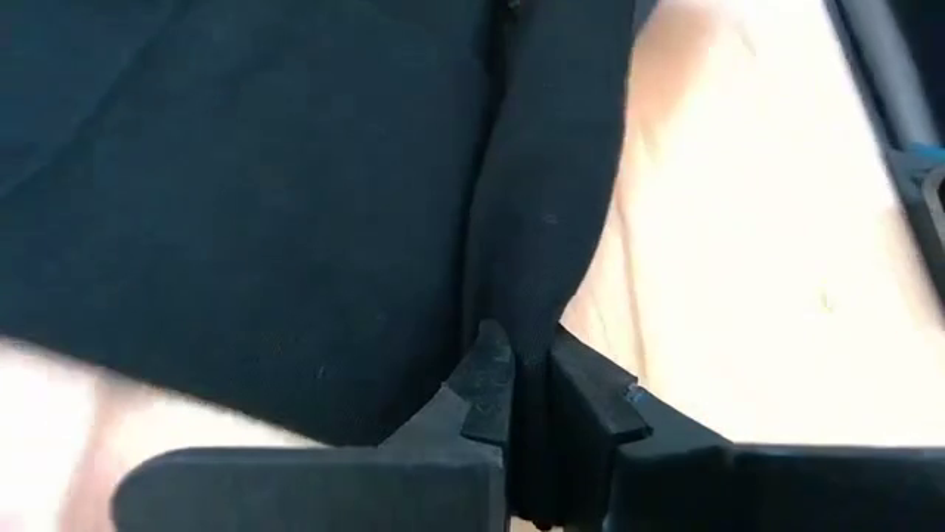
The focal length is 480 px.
- the flat strip at (267, 194) fingertip range: 2.7 in
